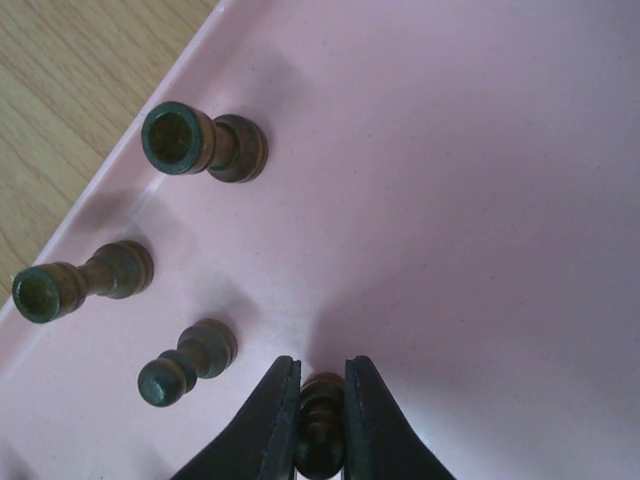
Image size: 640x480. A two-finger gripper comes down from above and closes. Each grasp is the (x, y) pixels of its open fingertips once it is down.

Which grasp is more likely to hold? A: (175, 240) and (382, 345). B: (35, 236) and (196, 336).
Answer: B

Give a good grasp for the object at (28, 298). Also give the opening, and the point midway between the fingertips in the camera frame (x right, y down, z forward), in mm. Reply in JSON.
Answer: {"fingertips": [[107, 337], [126, 205]], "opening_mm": 39, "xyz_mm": [-57, 10, 109]}

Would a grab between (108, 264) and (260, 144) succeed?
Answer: No

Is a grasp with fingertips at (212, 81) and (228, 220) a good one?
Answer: Yes

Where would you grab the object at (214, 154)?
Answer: [[217, 222], [246, 75]]

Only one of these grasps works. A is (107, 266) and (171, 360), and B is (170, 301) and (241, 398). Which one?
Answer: B

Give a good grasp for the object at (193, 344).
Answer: [[181, 306], [225, 398]]

